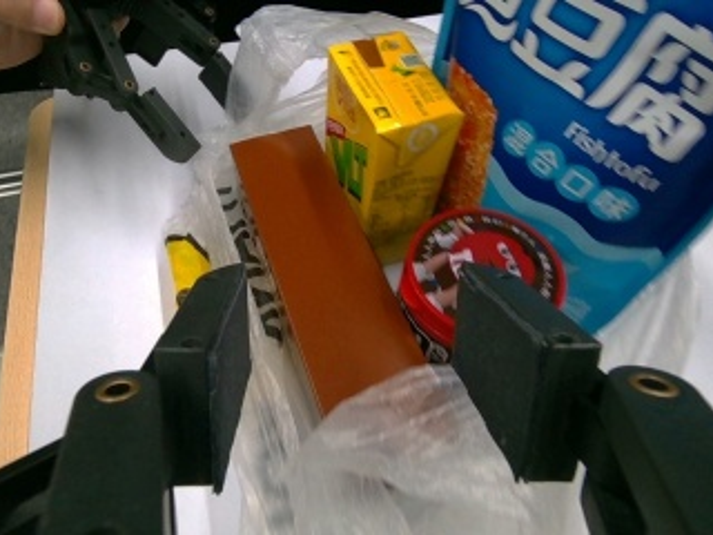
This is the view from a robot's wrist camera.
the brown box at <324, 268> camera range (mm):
226
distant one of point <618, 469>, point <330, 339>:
point <330, 339>
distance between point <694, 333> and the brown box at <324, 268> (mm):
211
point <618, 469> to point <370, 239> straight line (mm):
196
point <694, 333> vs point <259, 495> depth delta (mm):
67
